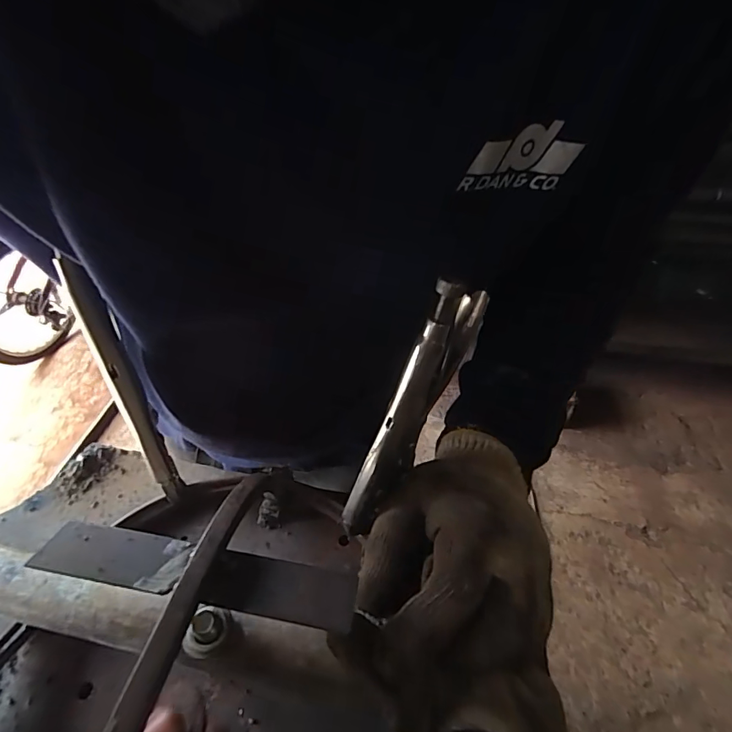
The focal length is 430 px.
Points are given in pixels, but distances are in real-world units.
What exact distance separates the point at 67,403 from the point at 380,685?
1611 mm

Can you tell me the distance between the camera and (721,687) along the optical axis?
0.955m

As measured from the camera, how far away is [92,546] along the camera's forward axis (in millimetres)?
196

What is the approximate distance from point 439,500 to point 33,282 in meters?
1.890

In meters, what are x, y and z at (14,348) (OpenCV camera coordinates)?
(-1.237, -0.063, 1.523)

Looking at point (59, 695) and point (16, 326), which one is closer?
point (59, 695)

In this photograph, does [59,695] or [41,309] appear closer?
[59,695]

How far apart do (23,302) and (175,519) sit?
1.715m

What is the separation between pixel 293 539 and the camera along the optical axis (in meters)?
0.297

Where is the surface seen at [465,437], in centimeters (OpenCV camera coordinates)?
(6.8, 4.8, 29.3)

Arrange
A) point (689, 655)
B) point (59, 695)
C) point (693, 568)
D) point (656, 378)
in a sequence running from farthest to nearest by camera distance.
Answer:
point (656, 378) > point (693, 568) > point (689, 655) > point (59, 695)

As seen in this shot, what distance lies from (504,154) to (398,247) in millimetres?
357

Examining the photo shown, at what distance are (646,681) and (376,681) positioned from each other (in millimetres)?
1156

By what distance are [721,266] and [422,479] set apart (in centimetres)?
148.2

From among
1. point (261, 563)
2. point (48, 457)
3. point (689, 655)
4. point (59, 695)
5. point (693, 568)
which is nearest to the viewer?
point (261, 563)

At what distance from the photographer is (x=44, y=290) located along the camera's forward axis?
1524 millimetres

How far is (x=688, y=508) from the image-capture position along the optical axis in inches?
49.35

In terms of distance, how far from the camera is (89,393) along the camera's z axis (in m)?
1.469

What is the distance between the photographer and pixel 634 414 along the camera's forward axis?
1.542 meters

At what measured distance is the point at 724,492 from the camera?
4.495ft

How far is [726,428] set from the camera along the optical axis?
5.120 ft

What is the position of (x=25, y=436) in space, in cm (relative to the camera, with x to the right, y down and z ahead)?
(-106.0, 22.0, 134.5)

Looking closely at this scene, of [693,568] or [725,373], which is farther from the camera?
[725,373]
